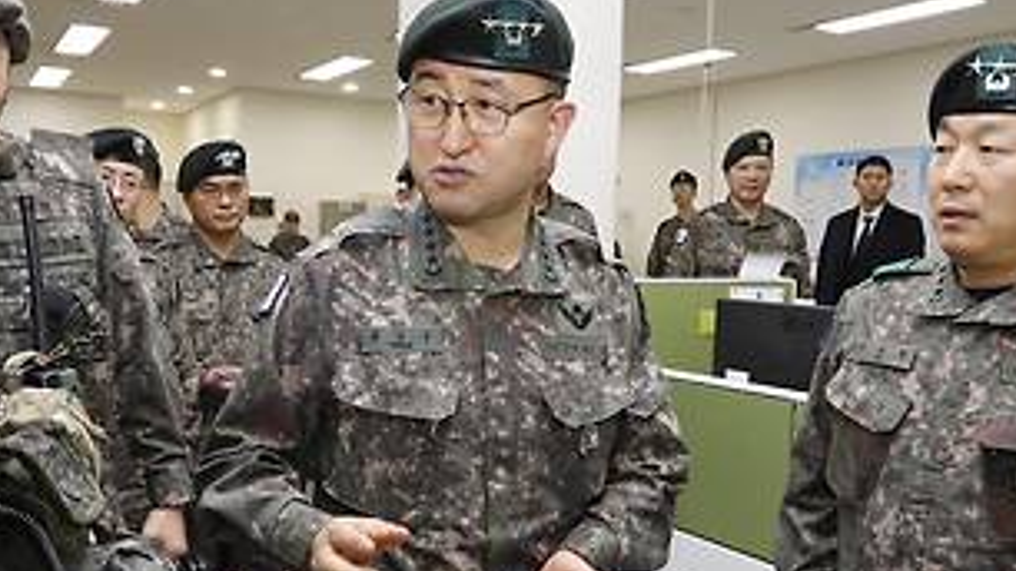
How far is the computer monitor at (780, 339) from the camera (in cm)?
261.1
